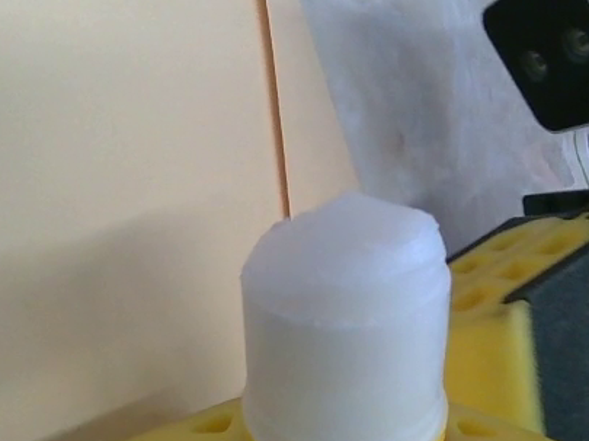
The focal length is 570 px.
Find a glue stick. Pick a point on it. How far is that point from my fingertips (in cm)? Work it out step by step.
Where the fingertips would meet: at (342, 432), depth ≈ 9.4 cm
Glue stick: at (345, 284), depth ≈ 5.4 cm
Forward = object depth - fingertip depth = 5.4 - 9.4 = -4.0 cm
Right of the fingertips ≈ 0.0 cm
Down from the fingertips ≈ -2.9 cm
Straight-line distance = √(forward² + right² + down²) = √((-4.0)² + 0.0² + (-2.9)²) = 4.9 cm
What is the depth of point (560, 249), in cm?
12.3
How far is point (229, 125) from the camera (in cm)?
11.8
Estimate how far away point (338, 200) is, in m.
0.065
